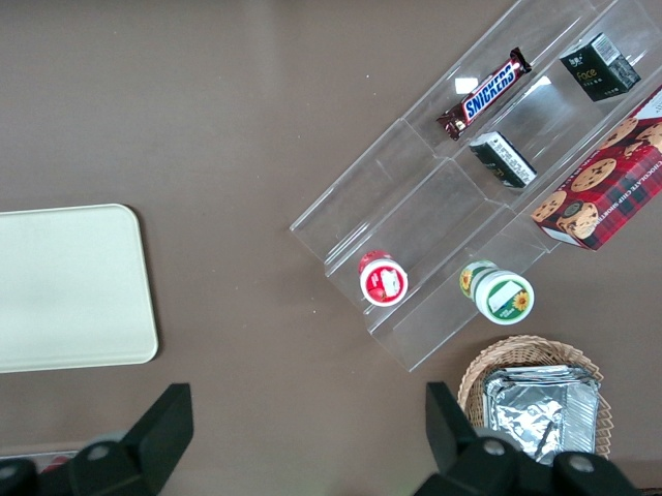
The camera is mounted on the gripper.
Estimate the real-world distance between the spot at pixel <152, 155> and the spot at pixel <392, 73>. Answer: ~36.7 cm.
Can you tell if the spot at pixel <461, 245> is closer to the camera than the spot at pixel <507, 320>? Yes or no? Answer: No.
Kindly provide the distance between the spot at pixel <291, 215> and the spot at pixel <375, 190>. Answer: ~13.2 cm.
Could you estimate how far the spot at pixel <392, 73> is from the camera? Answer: ~57.8 cm.
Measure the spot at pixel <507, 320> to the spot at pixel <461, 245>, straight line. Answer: ~23.5 cm.
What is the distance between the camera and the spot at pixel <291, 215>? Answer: ~61.7 cm.
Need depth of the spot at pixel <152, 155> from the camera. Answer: ~60.7 cm.
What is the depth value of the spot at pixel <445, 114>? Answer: ~54.6 cm.
